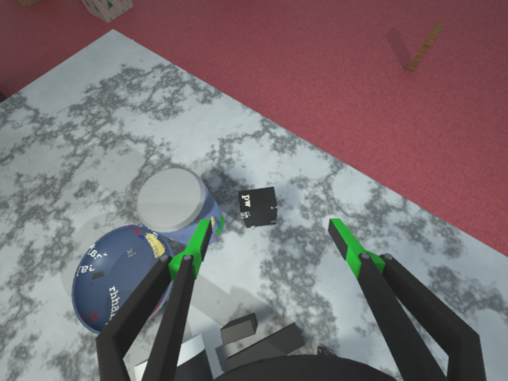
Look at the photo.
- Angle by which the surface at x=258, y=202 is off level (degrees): 0°
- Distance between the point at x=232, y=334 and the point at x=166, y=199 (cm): 15 centimetres
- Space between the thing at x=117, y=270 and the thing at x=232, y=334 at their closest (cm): 8 centimetres
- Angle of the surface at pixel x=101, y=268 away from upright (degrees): 48°
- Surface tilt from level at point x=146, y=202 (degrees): 0°
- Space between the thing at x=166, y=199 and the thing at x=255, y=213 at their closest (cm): 3 centimetres
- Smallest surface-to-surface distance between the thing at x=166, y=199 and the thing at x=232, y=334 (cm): 10 centimetres
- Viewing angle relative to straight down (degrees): 24°
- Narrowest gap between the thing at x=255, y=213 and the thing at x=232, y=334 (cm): 11 centimetres
